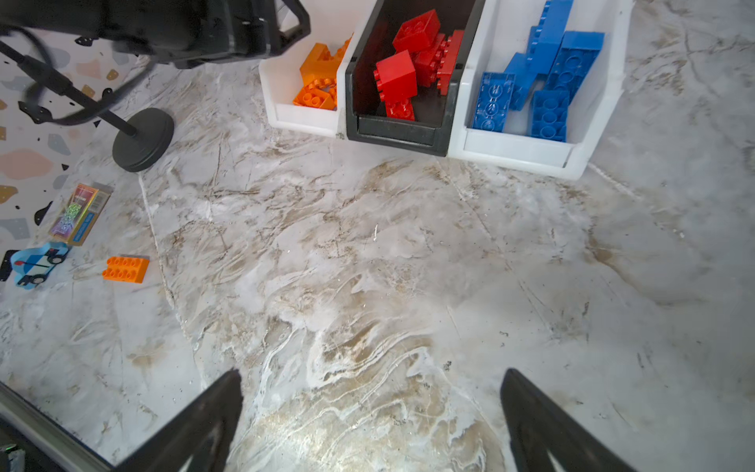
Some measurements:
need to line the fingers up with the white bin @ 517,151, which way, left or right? right
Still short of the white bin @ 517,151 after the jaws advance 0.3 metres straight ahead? no
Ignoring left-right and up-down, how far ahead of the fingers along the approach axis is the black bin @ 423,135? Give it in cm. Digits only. 23.3
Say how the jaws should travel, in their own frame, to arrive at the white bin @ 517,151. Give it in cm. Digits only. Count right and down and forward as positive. [+14.1, -4.0, +19.4]
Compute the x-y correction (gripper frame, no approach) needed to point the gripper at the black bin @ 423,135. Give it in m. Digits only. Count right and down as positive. [+0.058, -0.049]
